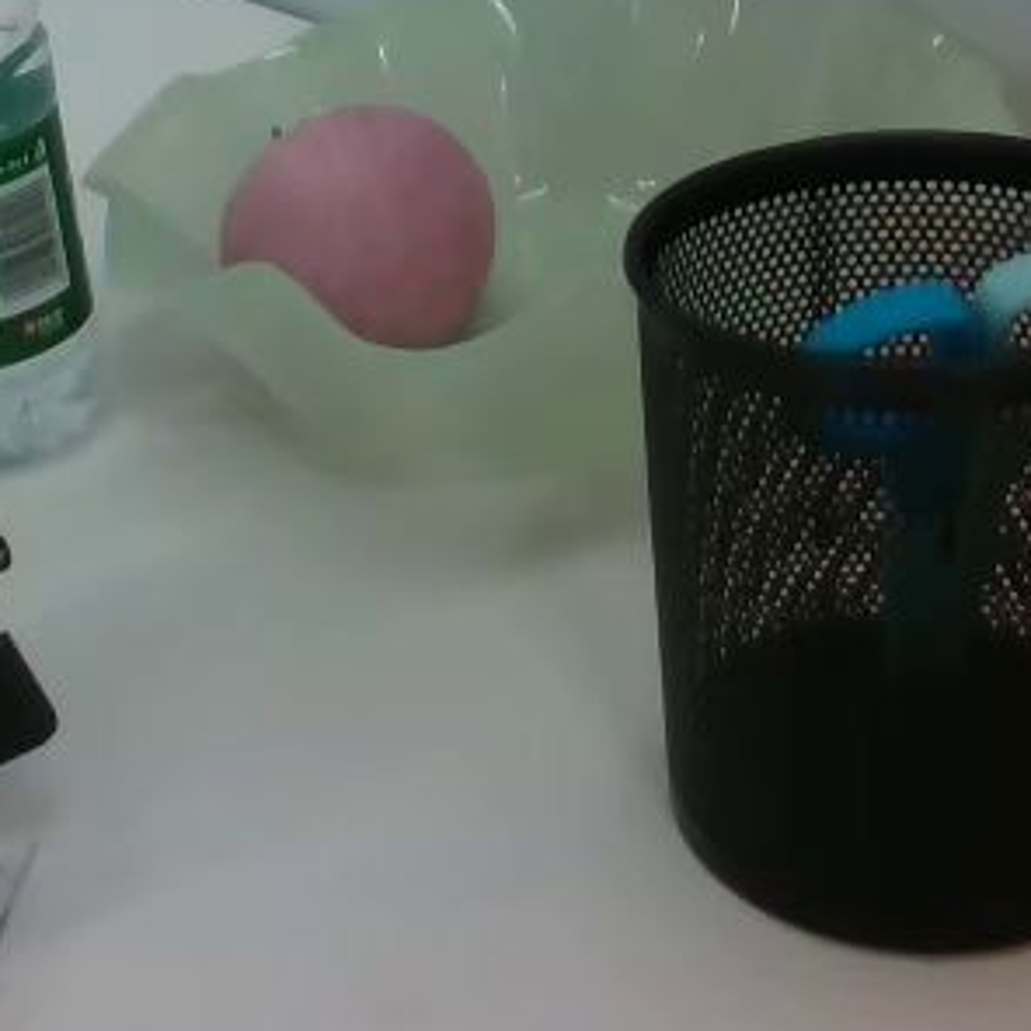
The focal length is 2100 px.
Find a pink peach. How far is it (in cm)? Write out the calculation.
Location: (357, 224)
Edges: (261, 158), (490, 278)
Apparent size = sqrt((490 - 261)^2 + (278 - 158)^2) = 259 px
Physical size: about 6.2 cm
Depth = focal length * physical size / apparent size = 2100 * 6.2 / 259 = 50.3 cm
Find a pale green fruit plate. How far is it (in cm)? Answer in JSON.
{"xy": [545, 231], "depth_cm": 56.6}
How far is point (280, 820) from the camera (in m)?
0.38
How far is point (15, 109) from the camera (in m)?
0.47
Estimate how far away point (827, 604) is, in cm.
31.0
